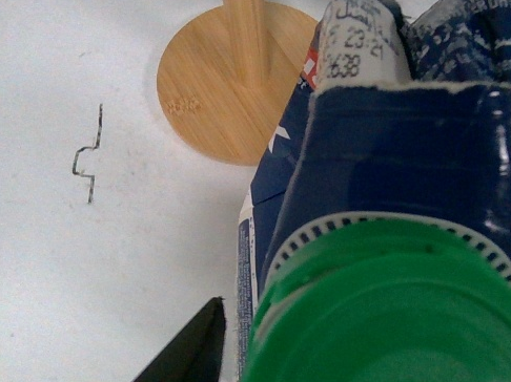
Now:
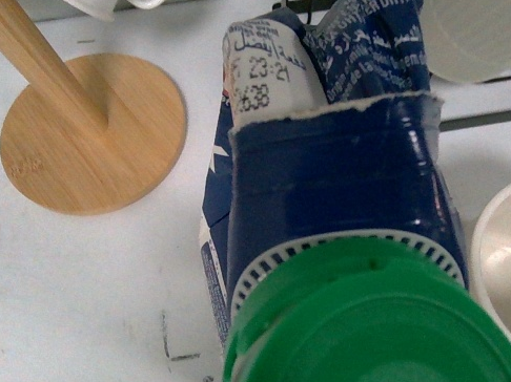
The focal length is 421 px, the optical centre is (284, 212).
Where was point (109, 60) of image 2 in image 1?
[273, 10]
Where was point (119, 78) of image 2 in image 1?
[283, 29]
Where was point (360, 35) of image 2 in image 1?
moved
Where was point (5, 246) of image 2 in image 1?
[151, 183]
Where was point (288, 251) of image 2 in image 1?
moved
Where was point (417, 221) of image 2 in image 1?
moved
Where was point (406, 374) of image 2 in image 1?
on the gripper
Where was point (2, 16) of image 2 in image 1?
out of view
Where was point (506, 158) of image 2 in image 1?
out of view
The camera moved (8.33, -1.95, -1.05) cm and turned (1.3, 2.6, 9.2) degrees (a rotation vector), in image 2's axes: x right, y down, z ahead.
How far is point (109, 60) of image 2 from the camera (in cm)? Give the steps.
Match in image 1: (273, 10)
Lens distortion: small
Without the rotation = (273, 10) rotated by (-1.3, -2.6, -9.2) degrees = (223, 27)
Shift in x = 223 - 109 = 114 px
Pixels from centre = 223 - 284 = -61 px
Depth = (focal length * move right - pixels from centre * move ahead) / shift = (421 * 8.33 - (-61) * (-1.05)) / 114 = (3506.93 - 64.05) / 114 = 3442.88 / 114 = 30.2 cm
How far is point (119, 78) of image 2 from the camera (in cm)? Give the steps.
Match in image 1: (283, 29)
Lens distortion: small
Without the rotation = (283, 29) rotated by (-1.3, -2.6, -9.2) degrees = (236, 44)
Shift in x = 236 - 119 = 117 px
Pixels from centre = 236 - 284 = -48 px
Depth = (focal length * move right - pixels from centre * move ahead) / shift = (421 * 8.33 - (-48) * (-1.05)) / 117 = (3506.93 - 50.4) / 117 = 3456.53 / 117 = 29.5 cm
